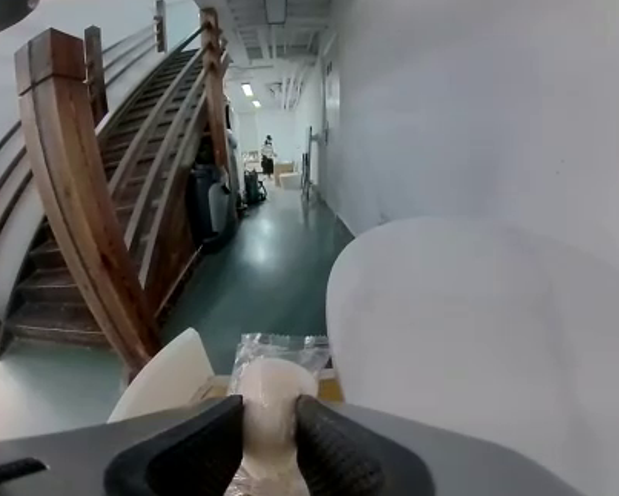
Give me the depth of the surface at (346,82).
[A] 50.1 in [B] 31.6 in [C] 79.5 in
C

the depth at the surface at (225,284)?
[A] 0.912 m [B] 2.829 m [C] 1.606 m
C

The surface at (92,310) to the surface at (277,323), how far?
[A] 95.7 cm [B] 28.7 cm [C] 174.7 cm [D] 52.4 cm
A

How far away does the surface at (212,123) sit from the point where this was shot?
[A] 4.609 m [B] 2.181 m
B

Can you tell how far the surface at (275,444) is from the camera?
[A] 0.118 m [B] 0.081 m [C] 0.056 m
B

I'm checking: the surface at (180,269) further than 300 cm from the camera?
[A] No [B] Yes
A

